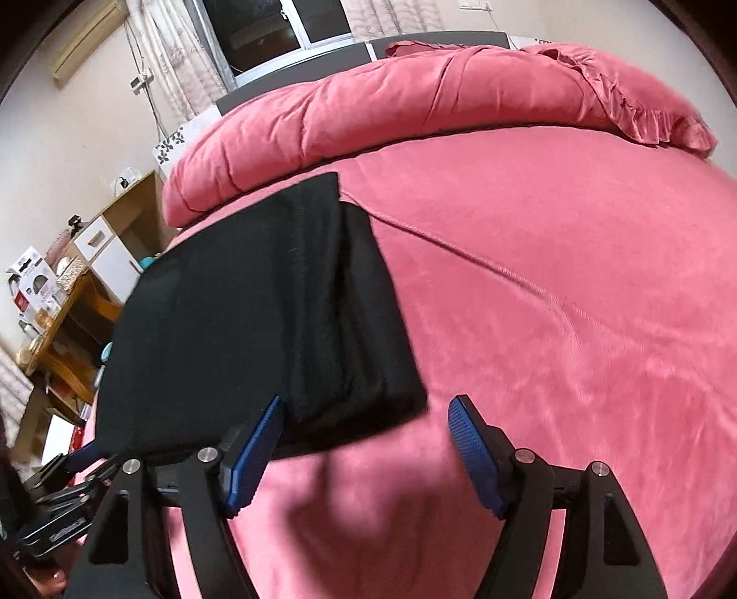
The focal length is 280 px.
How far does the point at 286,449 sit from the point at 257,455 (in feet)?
0.295

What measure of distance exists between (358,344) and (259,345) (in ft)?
0.177

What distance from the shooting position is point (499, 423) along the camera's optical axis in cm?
14.0

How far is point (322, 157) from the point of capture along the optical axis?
503 mm

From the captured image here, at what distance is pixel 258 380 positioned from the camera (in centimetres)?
12.9

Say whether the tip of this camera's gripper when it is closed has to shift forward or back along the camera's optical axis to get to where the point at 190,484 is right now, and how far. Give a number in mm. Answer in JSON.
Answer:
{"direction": "back", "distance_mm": 74}

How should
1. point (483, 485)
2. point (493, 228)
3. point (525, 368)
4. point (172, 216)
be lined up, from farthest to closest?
point (172, 216) → point (493, 228) → point (525, 368) → point (483, 485)

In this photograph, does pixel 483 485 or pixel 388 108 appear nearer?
pixel 483 485

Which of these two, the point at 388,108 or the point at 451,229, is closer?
the point at 451,229

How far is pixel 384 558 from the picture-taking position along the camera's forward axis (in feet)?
0.361

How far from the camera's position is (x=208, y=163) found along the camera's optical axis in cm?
47.3

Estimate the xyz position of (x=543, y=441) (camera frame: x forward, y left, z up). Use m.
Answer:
(0.124, -0.098, -0.067)

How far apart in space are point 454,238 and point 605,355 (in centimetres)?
16.0

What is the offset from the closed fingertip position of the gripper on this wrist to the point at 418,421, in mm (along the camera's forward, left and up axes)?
(28, -29, -23)

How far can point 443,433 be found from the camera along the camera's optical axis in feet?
0.487

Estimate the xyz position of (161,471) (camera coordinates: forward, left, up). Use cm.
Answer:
(6.2, 6.5, -4.7)

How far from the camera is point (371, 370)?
0.120 meters

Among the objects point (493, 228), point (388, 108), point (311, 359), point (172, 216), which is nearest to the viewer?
point (311, 359)

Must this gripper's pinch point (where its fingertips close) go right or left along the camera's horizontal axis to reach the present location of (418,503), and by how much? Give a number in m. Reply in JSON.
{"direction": "right", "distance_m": 0.026}

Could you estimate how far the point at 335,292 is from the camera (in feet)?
0.482

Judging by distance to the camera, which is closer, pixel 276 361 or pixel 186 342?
pixel 276 361

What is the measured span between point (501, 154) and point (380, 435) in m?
0.427

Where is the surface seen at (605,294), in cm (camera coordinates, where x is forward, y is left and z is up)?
(15.6, -18.0, 2.0)

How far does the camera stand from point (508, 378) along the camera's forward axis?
153mm

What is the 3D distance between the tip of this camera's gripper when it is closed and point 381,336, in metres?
0.030

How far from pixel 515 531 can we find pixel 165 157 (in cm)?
213.9

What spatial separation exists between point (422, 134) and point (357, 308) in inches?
19.96
